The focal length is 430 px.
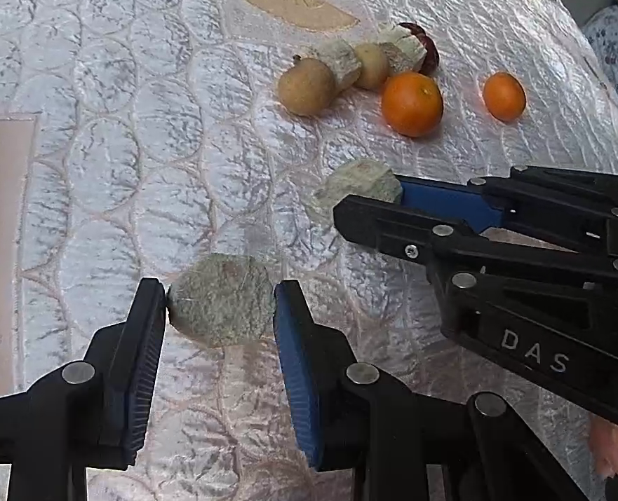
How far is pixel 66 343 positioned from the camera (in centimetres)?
13.0

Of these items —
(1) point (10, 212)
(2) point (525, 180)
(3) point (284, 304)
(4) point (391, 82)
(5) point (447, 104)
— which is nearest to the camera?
(3) point (284, 304)

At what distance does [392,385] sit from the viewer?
0.083m

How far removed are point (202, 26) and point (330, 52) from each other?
0.069 meters

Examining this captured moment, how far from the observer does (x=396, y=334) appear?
0.604ft

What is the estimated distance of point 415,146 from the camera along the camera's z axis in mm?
227

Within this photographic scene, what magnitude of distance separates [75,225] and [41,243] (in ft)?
0.049

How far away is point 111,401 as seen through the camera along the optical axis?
0.238ft

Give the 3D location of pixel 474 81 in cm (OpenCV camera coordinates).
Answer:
(12.3, -11.3, 27.5)

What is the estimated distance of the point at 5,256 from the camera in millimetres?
128

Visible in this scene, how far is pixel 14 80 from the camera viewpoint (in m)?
0.147

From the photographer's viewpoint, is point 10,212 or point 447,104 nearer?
point 10,212

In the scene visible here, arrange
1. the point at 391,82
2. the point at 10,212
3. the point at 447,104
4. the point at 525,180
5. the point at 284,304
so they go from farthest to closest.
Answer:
the point at 447,104 → the point at 391,82 → the point at 525,180 → the point at 10,212 → the point at 284,304

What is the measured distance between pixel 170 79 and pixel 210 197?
2.45 inches

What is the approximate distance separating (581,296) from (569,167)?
0.245 m

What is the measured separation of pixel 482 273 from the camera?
4.61 inches

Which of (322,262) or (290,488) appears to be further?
(322,262)

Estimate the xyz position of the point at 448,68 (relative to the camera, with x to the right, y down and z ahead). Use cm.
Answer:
(10.1, -11.9, 26.7)

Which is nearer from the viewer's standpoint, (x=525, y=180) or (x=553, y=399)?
(x=525, y=180)

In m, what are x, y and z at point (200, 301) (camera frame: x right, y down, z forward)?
(-0.029, 0.014, 0.114)

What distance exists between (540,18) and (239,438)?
488mm

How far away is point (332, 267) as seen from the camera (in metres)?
0.182

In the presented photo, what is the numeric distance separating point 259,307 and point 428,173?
0.461 ft
